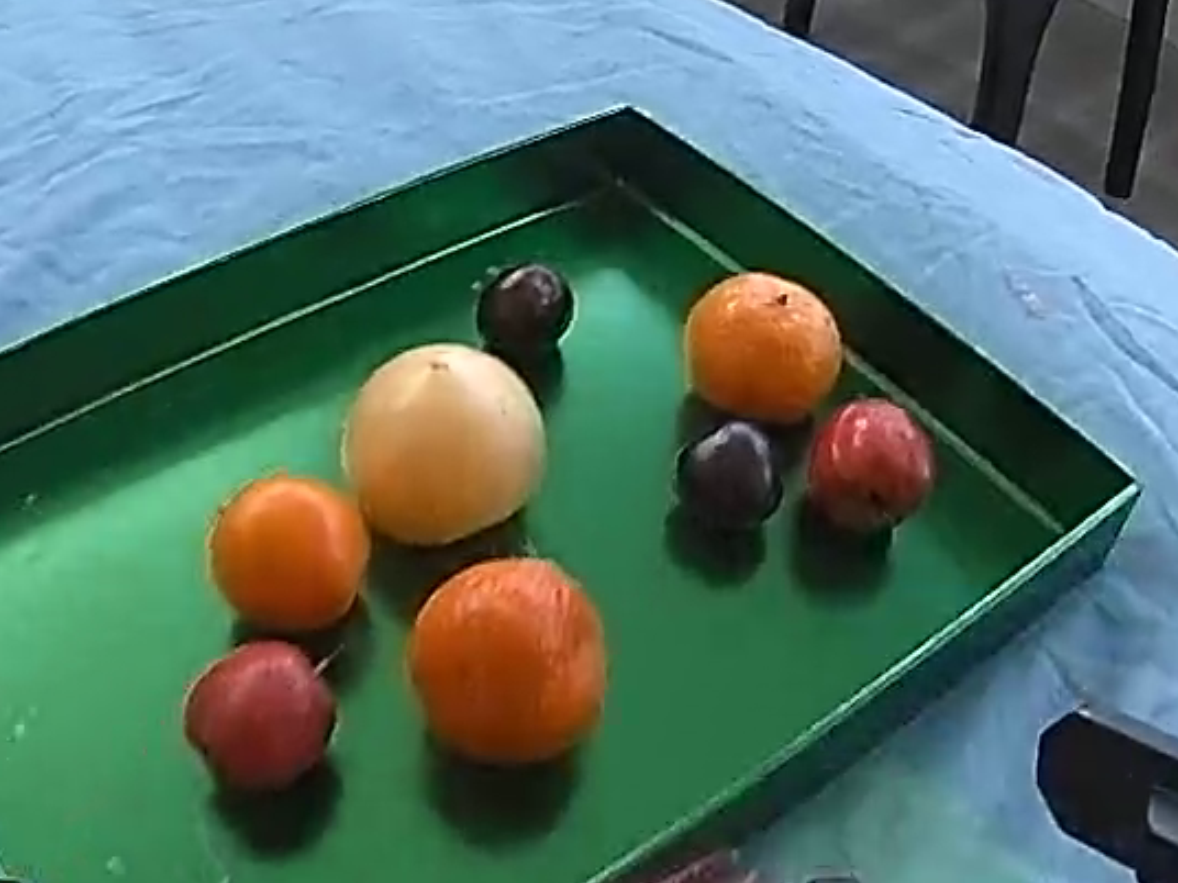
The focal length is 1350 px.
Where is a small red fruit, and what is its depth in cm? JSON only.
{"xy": [253, 714], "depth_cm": 28.9}
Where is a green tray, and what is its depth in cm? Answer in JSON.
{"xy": [9, 526], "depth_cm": 36.0}
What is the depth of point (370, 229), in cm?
41.0
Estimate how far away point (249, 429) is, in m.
0.383
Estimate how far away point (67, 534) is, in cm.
35.8
